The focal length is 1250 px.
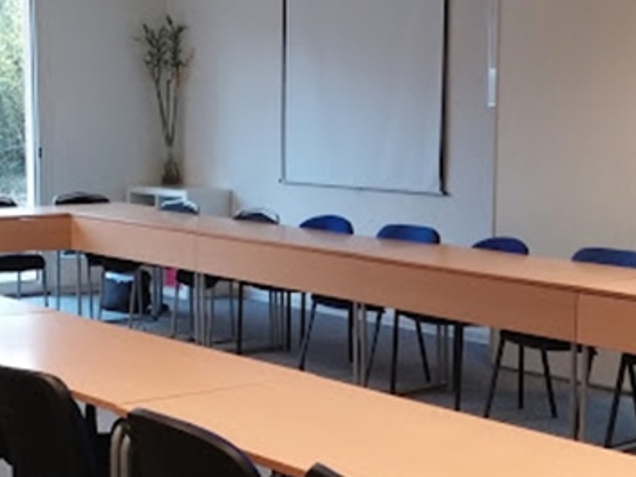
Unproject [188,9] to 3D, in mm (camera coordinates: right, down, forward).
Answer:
(-1042, -1841, 10257)

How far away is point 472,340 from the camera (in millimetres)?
8077

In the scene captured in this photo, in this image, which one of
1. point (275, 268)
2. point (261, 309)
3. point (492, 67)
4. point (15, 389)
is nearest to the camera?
point (15, 389)

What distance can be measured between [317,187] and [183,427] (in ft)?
21.9

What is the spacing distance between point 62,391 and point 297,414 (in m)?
0.58

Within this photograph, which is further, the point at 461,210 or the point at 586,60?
the point at 461,210

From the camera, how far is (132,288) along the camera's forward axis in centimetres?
854

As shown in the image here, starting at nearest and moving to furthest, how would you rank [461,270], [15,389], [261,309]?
[15,389]
[461,270]
[261,309]

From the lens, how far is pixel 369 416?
9.99 ft

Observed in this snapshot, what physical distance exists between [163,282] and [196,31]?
2.27m

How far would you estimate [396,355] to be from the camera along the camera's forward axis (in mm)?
6820

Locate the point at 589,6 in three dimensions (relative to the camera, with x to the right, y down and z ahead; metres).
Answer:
(1.41, -1.20, 6.56)

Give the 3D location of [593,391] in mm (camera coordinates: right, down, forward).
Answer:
(1449, 802, 6531)

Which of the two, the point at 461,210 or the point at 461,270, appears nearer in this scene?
the point at 461,270

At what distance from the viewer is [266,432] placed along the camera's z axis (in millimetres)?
2876

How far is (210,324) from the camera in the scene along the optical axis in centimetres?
811

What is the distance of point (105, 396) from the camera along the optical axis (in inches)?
127

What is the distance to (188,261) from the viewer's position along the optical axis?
6986 mm

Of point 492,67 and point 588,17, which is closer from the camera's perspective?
point 588,17

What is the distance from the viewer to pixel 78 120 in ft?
33.0

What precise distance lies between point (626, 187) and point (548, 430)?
5.03 ft

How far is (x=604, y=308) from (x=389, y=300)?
4.04 ft

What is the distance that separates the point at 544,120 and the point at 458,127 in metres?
1.28
